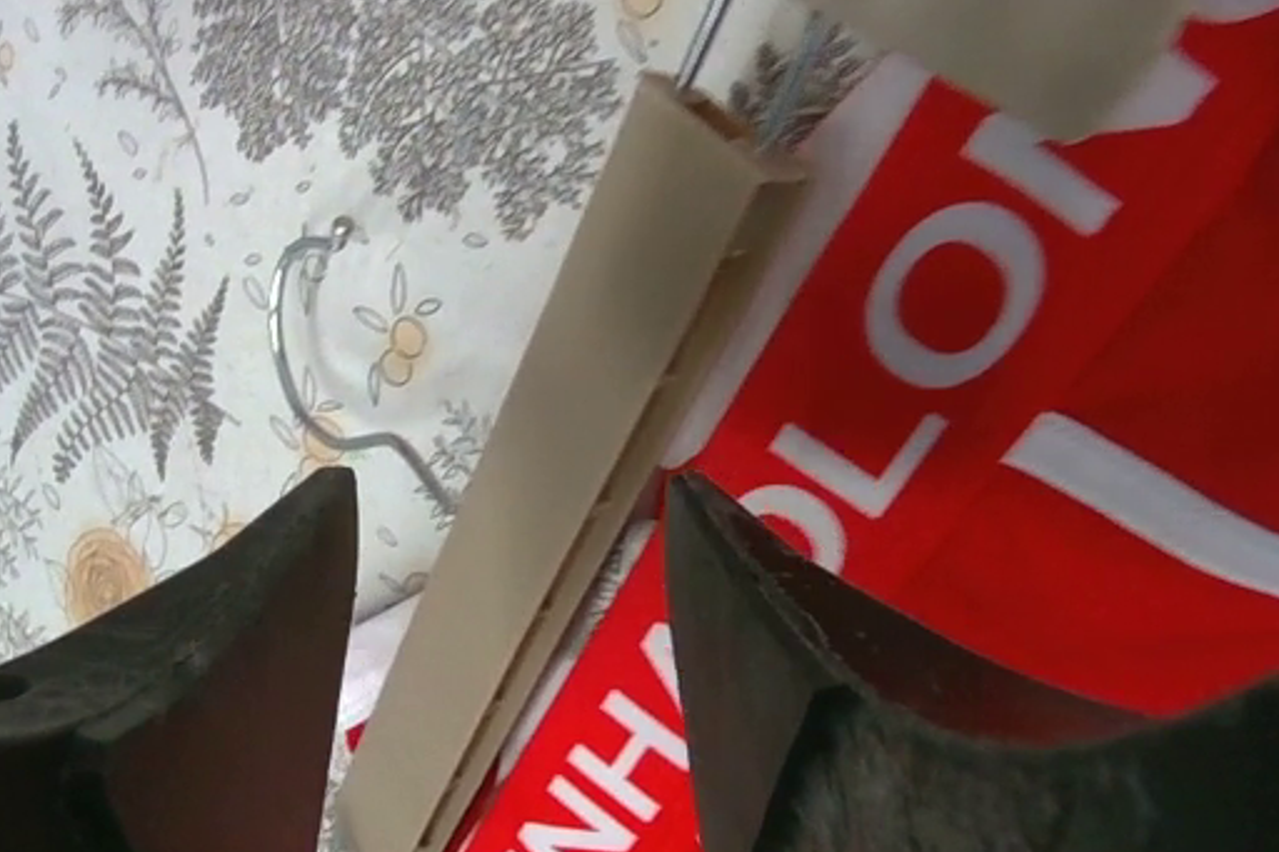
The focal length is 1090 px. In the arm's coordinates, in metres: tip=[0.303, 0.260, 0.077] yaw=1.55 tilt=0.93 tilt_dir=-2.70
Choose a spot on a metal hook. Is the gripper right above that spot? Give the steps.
Metal hook: at (316, 243)
Spot straight below the gripper: (596, 460)
Gap right in the picture ≈ -0.099 m
Gap up in the picture ≈ 0.036 m
Picture right, in the arm's axes = (cos(yaw), sin(yaw)) = (cos(1.55), sin(1.55)) = (0.021, 1.000)
Picture up, in the arm's axes = (-sin(yaw), cos(yaw)) = (-1.000, 0.021)
Move = gap right × picture right + gap up × picture up = -0.099 × (0.021, 1.000) + 0.036 × (-1.000, 0.021) = (-0.038, -0.098) m
New position = tip + move = (0.303, 0.260) + (-0.038, -0.098) = (0.265, 0.162) m
Distance to move = √((-0.038)² + (-0.098)²) = 0.105 m
Lined up (within 0.02 m)? 0.105 ≥ 0.02, so no
